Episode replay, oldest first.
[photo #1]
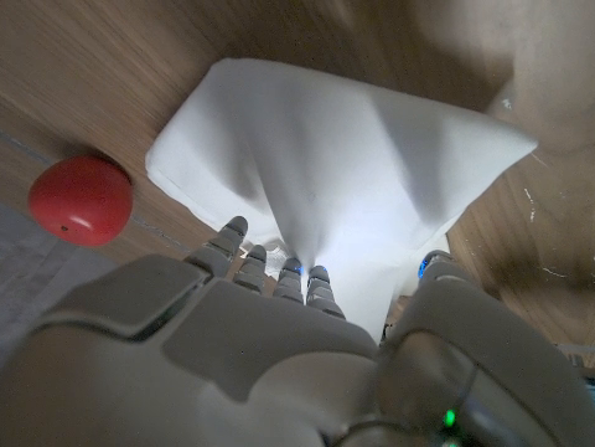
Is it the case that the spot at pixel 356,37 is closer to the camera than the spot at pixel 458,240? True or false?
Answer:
true
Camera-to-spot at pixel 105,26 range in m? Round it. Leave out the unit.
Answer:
0.17
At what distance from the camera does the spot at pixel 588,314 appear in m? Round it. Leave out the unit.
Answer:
0.27
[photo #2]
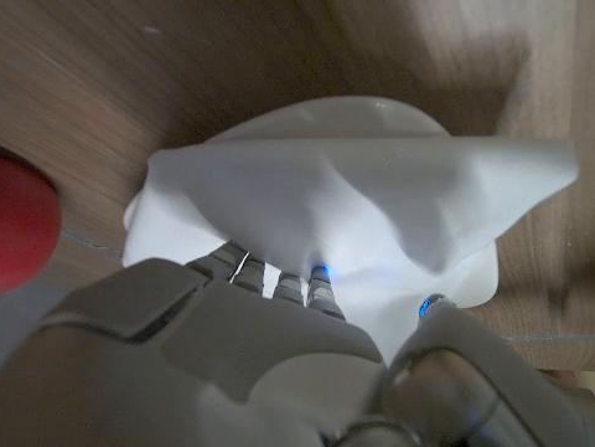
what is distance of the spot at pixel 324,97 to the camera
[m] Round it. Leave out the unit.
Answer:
0.10
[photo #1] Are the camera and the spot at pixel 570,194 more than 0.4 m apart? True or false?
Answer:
false
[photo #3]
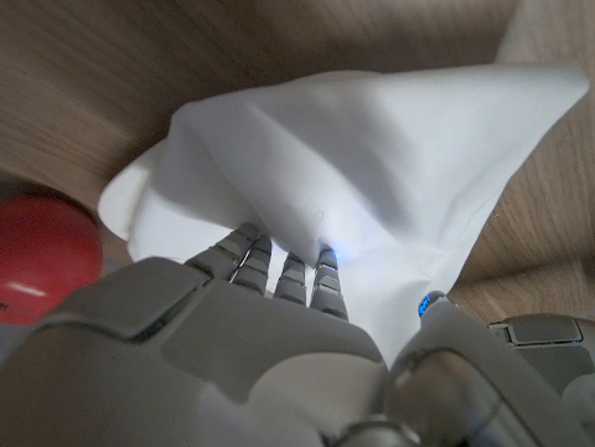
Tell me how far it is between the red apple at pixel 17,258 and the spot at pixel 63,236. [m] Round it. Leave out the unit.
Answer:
0.02
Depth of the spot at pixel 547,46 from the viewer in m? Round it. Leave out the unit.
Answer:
0.11
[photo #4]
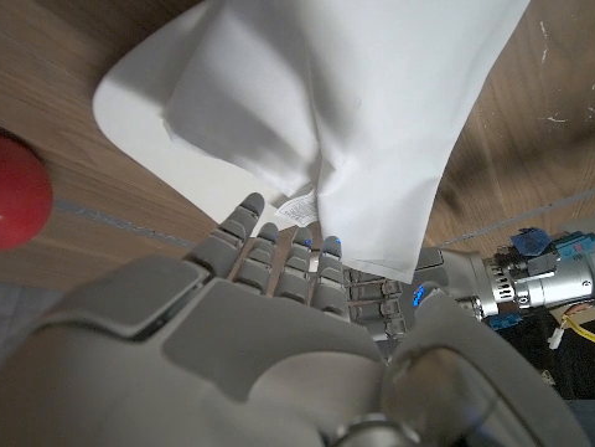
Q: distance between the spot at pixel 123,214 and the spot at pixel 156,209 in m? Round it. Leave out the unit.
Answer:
0.03
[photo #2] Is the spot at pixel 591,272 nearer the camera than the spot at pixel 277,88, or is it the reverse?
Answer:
spot at pixel 277,88
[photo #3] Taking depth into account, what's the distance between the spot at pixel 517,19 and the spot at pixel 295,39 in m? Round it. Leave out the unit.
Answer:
0.08
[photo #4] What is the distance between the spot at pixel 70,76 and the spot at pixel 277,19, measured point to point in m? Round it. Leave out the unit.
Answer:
0.14
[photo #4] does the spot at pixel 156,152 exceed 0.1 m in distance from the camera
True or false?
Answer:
true
